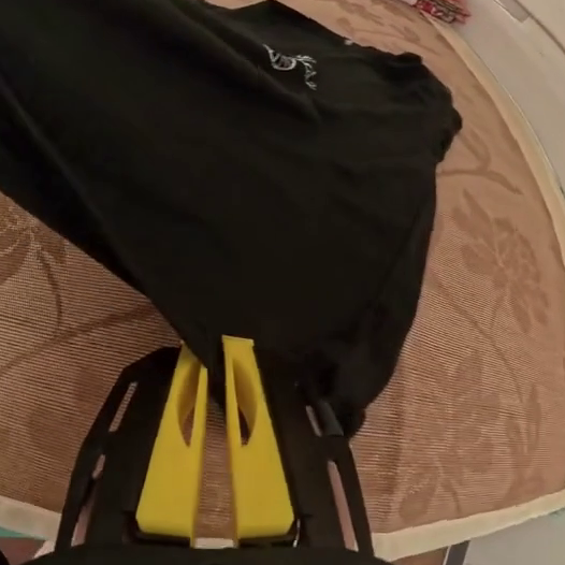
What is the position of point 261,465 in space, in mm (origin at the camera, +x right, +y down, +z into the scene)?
(-3, 44, 65)

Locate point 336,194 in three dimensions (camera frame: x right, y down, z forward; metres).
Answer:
(0.049, -0.076, 0.264)

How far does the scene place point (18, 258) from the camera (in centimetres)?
18.1

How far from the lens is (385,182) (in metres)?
0.293

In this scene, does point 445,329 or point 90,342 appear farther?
point 445,329

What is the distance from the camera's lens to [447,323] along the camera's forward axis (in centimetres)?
27.5

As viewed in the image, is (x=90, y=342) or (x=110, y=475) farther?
(x=90, y=342)

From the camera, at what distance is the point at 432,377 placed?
24.8 cm

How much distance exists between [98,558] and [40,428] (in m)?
0.183

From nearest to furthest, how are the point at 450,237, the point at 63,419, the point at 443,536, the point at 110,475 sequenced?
the point at 110,475 → the point at 63,419 → the point at 443,536 → the point at 450,237

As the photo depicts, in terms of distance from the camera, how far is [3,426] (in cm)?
13.4

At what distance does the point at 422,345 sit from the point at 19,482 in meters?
0.348

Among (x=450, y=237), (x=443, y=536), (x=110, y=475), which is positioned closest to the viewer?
(x=110, y=475)

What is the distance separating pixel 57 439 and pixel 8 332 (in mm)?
92

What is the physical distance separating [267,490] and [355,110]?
14.00 inches

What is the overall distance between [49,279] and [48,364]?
0.219 feet

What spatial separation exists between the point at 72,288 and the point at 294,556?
22.2 cm

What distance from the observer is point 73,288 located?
0.188 meters

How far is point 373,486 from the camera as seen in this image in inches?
7.78

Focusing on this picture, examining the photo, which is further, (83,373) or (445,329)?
(445,329)

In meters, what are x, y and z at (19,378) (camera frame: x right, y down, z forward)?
(-0.186, 0.062, 0.151)

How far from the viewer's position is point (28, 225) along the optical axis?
0.192 metres

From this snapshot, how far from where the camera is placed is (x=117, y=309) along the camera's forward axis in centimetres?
19.3
